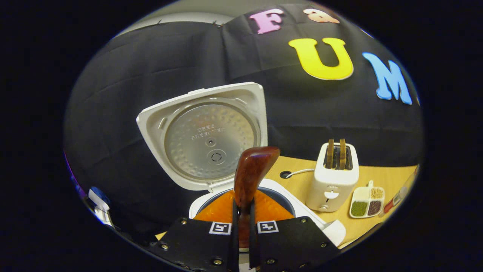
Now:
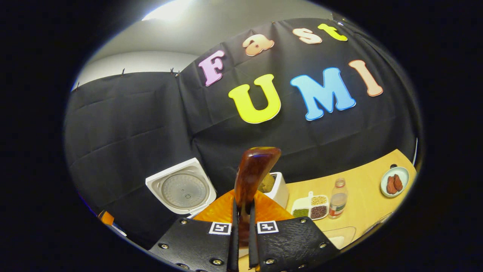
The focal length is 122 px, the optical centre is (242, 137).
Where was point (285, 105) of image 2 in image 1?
[356, 73]
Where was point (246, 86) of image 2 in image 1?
[313, 40]
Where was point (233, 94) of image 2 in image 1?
[296, 44]
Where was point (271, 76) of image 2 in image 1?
[341, 41]
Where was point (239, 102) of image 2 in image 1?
[303, 52]
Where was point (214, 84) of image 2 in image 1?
[268, 33]
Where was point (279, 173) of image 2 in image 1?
[351, 146]
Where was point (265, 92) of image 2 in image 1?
[335, 52]
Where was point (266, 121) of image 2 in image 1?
[334, 80]
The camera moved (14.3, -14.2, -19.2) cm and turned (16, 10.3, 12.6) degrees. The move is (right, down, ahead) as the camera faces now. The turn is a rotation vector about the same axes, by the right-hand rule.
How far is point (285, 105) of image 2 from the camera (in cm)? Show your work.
Same point in image 1: (356, 73)
Lens distortion: too large to triangulate
Depth by eye ≈ 64.8 cm
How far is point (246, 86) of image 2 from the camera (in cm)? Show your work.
Same point in image 1: (313, 40)
Lens distortion: too large to triangulate
Depth by eye ≈ 73.0 cm
